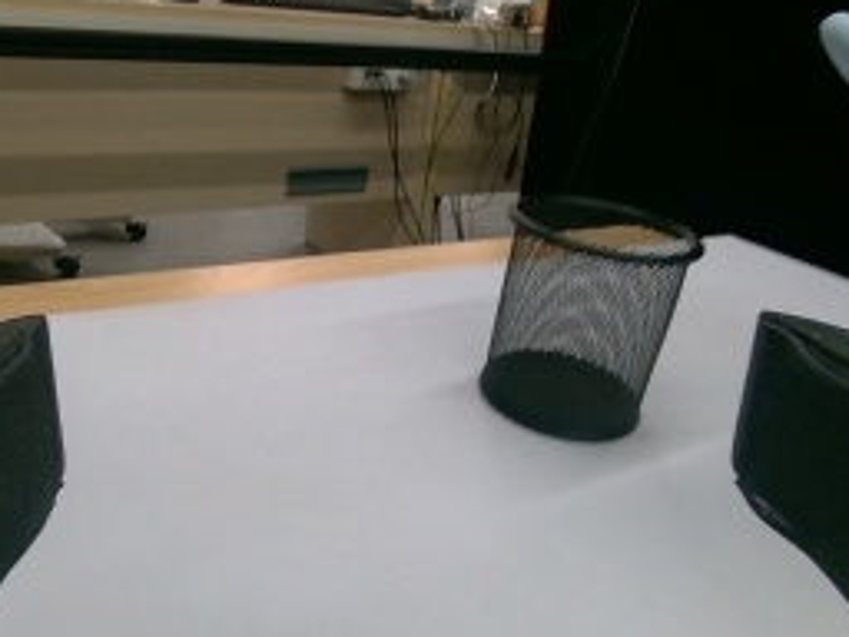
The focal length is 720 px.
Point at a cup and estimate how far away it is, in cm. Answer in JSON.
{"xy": [605, 257], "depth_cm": 30.8}
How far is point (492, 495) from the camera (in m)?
0.303
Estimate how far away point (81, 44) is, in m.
1.034
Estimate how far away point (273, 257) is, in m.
2.250
